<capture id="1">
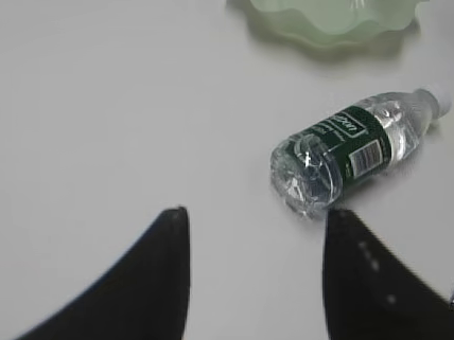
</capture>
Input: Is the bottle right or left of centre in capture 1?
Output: right
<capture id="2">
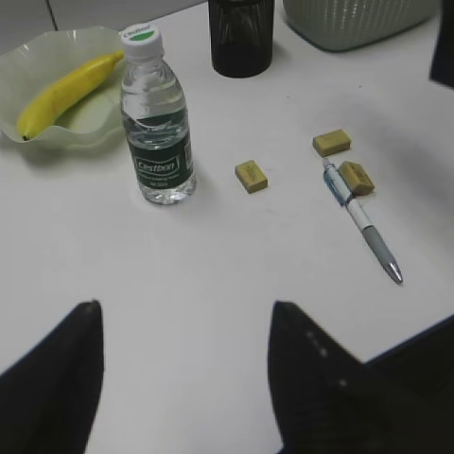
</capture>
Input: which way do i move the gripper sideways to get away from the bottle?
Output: right
